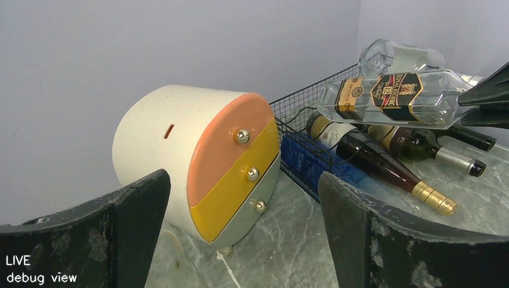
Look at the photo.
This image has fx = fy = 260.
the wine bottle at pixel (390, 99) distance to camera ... 35.7 cm
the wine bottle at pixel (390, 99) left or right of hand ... right
